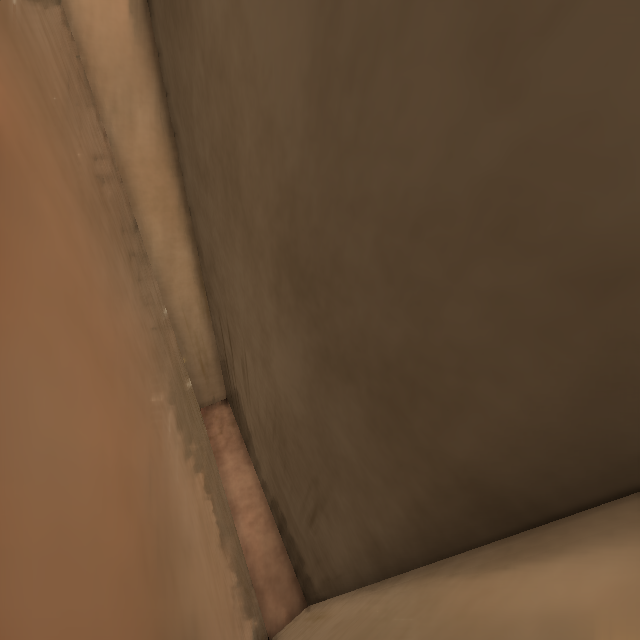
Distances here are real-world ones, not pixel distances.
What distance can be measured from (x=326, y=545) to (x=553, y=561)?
492mm

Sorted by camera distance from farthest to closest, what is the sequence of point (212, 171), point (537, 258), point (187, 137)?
point (187, 137) → point (212, 171) → point (537, 258)

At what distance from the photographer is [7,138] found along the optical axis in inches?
2.52

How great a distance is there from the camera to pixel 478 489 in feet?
0.478

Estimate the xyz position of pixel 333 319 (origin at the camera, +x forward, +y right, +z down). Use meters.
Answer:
(0.231, 0.012, 0.000)

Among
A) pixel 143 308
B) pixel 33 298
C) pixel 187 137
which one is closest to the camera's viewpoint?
pixel 33 298

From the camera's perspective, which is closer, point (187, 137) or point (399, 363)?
point (399, 363)

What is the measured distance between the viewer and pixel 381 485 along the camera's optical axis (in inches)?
9.34

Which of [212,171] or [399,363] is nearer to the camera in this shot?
[399,363]

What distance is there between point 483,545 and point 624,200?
7.26 inches

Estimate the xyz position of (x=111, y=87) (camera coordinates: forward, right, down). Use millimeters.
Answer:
(554, -442, -493)

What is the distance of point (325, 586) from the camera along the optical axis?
0.562 m

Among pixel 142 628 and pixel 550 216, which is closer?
pixel 142 628

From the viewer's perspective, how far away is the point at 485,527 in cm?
14.9

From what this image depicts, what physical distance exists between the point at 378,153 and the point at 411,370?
127mm

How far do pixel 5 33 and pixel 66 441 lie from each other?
14.0cm

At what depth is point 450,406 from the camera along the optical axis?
0.481ft

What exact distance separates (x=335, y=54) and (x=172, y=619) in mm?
252

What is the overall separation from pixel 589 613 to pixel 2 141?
17.7 cm

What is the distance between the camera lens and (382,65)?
0.126 m

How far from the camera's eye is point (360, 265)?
18.0 centimetres

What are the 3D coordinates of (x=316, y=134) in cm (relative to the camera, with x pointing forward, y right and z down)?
(18.2, -0.2, -12.9)

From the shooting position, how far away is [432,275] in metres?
0.134
